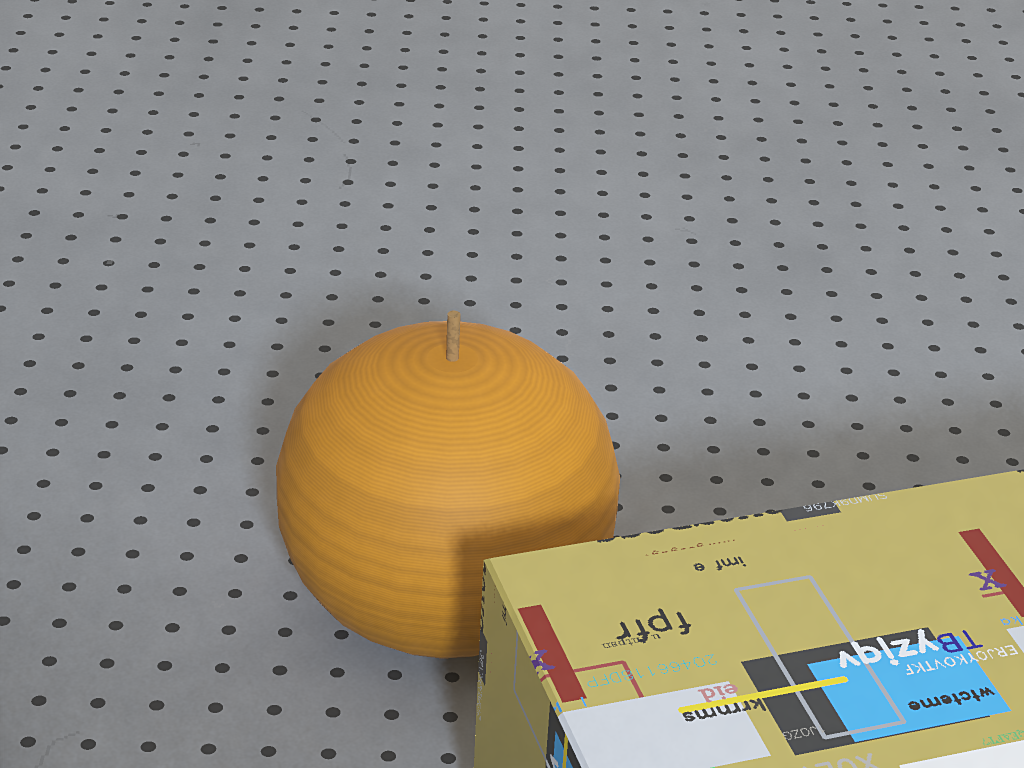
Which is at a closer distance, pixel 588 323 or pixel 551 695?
pixel 551 695

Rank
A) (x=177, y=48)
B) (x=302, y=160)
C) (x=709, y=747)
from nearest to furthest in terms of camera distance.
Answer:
(x=709, y=747), (x=302, y=160), (x=177, y=48)

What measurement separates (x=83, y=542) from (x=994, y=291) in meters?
0.246

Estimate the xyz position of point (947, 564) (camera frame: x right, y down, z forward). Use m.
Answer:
(0.075, 0.031, 0.393)

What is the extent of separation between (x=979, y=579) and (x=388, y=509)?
110 millimetres

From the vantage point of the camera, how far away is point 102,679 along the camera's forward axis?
454 mm

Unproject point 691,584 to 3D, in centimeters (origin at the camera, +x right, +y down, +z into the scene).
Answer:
(3.0, 3.4, 38.5)

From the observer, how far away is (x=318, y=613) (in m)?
0.473

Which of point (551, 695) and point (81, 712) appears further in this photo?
point (81, 712)

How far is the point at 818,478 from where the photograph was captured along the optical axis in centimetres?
51.9

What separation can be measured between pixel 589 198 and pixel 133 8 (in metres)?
0.174

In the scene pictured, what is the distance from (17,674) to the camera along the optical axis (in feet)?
1.490

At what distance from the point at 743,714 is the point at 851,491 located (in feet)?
0.538

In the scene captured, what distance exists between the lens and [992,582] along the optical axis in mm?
389

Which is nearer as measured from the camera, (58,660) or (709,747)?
(709,747)

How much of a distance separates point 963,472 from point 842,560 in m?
0.140

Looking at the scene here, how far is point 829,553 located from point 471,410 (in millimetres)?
76

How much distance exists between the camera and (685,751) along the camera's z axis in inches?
13.87

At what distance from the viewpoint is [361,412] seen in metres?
0.433

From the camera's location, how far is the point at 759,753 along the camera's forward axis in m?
0.353

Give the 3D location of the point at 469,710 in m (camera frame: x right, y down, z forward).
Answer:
(-0.008, 0.065, 0.451)

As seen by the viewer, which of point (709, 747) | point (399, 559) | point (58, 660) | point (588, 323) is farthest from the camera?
point (588, 323)

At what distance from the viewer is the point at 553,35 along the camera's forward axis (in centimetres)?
70.0
